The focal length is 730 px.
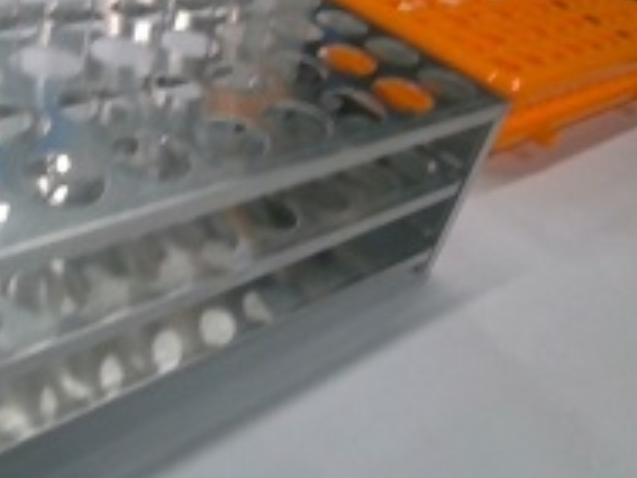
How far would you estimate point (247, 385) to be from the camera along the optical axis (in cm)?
21.5

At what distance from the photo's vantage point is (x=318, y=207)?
8.17 inches

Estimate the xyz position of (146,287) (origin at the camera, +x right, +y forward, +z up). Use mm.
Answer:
(-40, 168, -11)

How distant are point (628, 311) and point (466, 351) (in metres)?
0.088

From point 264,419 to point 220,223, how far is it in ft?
0.202

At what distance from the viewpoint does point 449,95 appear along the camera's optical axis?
237mm

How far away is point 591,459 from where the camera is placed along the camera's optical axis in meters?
0.235

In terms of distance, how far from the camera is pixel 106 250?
15.8 cm

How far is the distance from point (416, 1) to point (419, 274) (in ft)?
0.584

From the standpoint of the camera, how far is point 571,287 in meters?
0.308

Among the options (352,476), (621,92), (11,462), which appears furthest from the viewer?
(621,92)

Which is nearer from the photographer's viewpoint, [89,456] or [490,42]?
[89,456]

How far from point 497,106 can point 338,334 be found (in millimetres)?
90

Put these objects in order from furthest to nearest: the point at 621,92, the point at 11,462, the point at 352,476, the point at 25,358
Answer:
the point at 621,92, the point at 352,476, the point at 11,462, the point at 25,358

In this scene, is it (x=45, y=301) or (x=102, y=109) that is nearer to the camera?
(x=45, y=301)

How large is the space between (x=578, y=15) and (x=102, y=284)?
381 mm

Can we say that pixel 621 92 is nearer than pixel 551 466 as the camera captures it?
No

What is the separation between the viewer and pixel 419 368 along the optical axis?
0.799 ft

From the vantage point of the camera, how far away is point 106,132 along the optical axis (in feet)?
0.541

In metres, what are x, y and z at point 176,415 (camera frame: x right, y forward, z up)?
(-0.039, 0.198, -0.049)

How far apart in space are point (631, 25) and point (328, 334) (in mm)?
327

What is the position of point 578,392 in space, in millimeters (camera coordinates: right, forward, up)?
(86, 258, -52)

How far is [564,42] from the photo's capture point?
403mm
